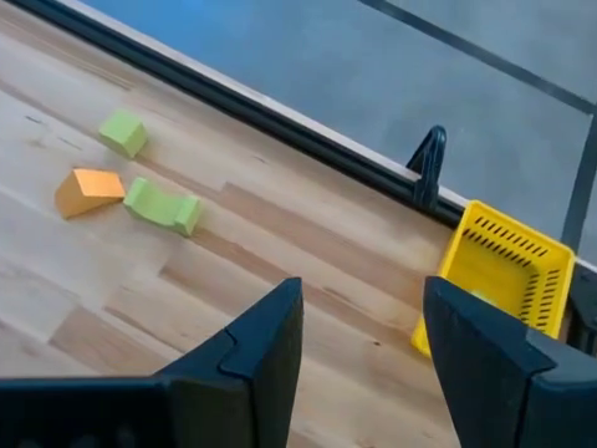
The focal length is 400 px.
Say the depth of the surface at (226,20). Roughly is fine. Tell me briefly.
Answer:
Around 1.6 m.
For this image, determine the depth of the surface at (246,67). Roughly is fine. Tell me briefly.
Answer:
Somewhere near 1.6 m.
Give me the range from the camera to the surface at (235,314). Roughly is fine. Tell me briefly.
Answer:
Approximately 0.4 m.
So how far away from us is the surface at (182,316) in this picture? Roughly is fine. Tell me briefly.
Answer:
About 0.4 m.
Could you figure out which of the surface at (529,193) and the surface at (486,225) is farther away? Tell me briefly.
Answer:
That's the surface at (529,193).
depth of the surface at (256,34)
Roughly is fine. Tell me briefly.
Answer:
It's roughly 1.6 m from the lens.
